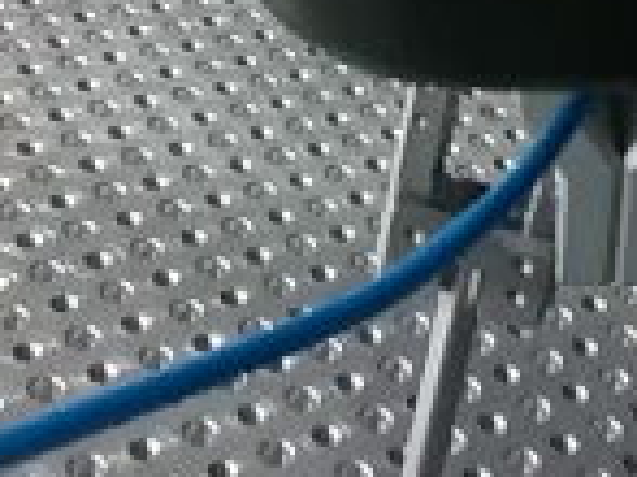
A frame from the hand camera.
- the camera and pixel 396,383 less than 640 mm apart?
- yes
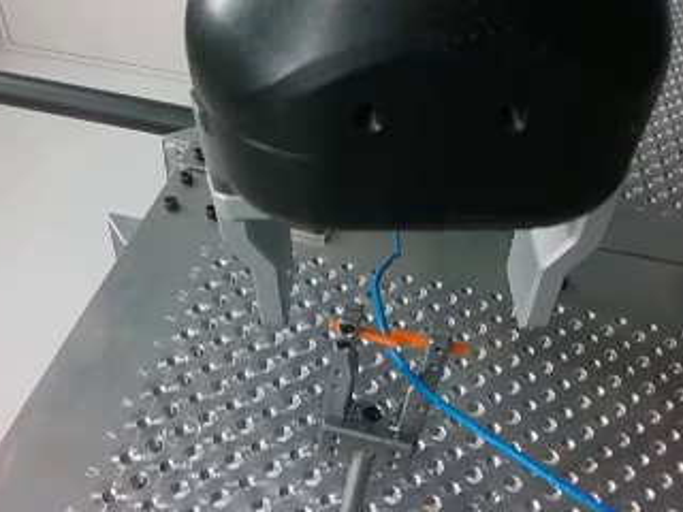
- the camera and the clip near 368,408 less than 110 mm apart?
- no
